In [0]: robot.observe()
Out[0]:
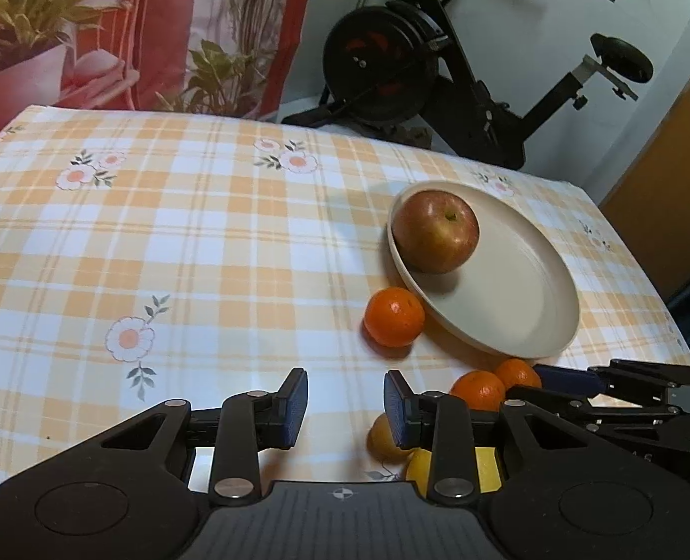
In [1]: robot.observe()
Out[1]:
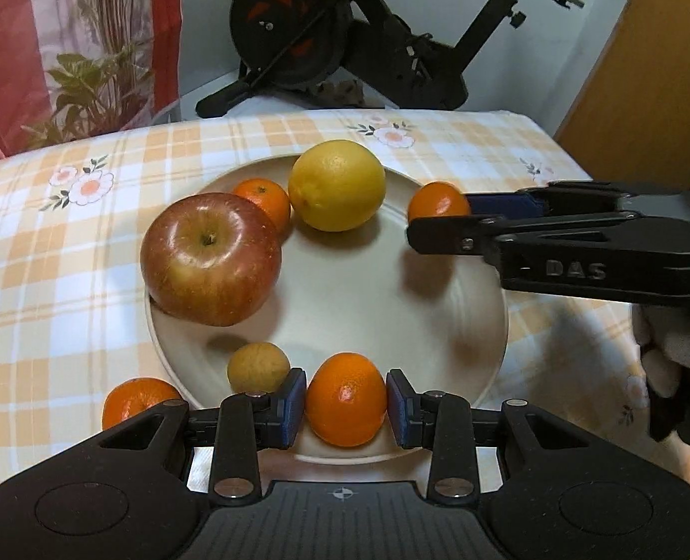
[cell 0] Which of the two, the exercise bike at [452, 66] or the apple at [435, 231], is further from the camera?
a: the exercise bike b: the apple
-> a
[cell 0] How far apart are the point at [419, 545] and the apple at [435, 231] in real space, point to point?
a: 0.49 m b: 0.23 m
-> b
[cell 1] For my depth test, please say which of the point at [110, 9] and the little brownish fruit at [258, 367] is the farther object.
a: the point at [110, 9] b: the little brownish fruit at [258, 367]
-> a
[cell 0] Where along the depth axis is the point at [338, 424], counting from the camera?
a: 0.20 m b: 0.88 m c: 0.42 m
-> a
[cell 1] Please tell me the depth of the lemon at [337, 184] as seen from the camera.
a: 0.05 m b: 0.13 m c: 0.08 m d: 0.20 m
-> d
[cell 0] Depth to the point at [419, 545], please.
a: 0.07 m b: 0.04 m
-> b
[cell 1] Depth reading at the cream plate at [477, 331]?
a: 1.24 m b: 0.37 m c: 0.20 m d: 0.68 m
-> c
